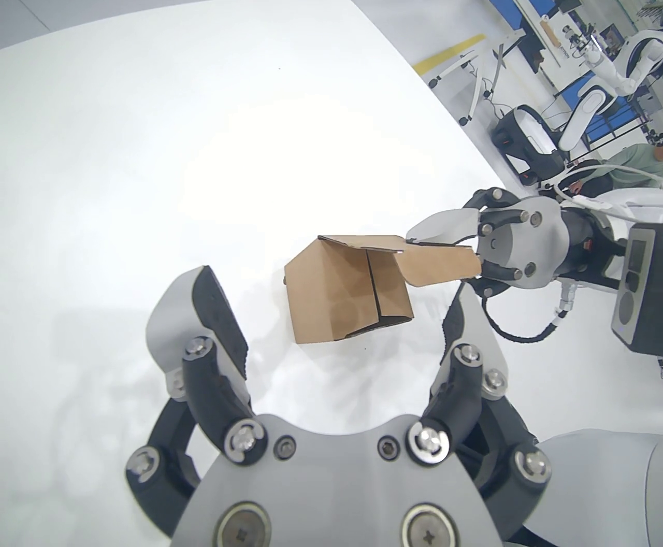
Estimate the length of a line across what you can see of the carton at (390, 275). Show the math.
Physical size ~ 16.1 cm
Endpoints: (287, 295), (478, 260)
Apparent size = sqrt((478 - 287)**2 + (295 - 260)**2) = 194 px
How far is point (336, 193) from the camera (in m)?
0.323
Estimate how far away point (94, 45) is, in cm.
21.7
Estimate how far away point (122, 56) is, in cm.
22.9
